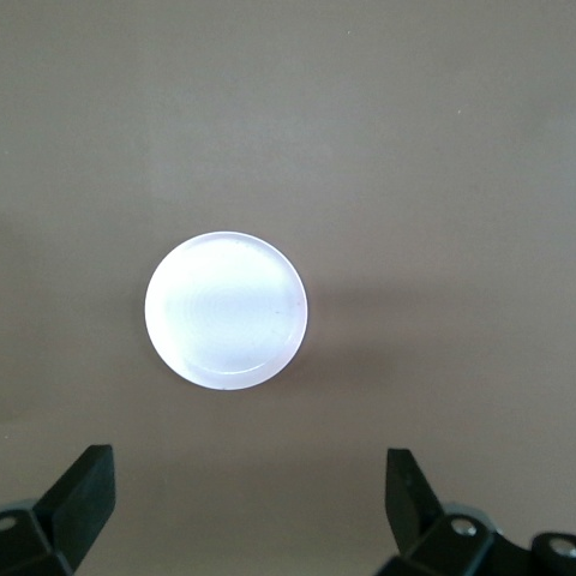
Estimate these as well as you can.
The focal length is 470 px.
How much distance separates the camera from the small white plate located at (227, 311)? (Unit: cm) 54.7 centimeters
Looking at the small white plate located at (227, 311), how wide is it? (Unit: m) 0.185 meters
